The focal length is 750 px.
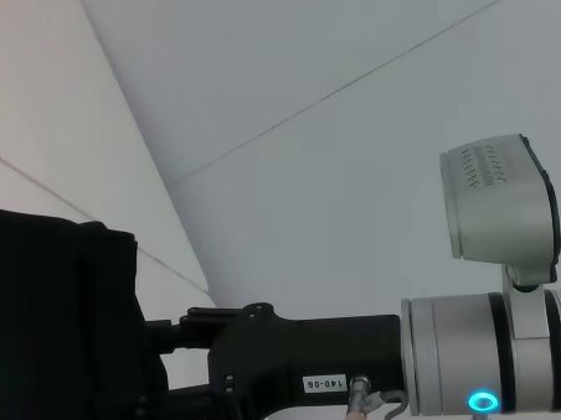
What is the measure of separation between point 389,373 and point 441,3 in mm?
678

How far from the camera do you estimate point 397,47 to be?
0.946 meters

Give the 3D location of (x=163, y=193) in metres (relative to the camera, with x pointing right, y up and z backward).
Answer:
(-0.145, 0.020, -0.933)

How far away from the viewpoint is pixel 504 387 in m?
0.363

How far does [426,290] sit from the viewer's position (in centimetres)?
86.0

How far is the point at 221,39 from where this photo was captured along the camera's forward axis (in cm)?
100.8

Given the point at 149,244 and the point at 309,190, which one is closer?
the point at 149,244

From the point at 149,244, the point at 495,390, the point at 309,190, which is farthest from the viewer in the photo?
the point at 309,190

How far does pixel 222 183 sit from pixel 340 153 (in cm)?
15.4

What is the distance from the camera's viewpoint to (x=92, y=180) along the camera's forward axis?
0.684m

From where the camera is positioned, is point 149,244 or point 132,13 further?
point 132,13

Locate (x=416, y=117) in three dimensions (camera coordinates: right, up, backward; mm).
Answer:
(166, 114, -916)

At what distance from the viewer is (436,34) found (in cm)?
93.8

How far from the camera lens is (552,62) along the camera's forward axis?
2.932 ft

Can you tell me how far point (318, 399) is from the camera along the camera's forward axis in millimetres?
395

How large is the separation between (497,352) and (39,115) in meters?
0.437

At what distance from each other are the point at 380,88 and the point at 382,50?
0.052m

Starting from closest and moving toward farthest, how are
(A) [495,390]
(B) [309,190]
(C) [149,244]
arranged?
(A) [495,390]
(C) [149,244]
(B) [309,190]

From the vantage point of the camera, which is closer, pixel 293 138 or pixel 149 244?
pixel 149 244

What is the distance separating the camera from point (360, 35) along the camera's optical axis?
961 mm

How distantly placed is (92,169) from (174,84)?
1.093 feet

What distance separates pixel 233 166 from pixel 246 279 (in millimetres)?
146

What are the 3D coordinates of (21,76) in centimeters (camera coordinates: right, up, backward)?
(-22.0, 11.5, -64.8)
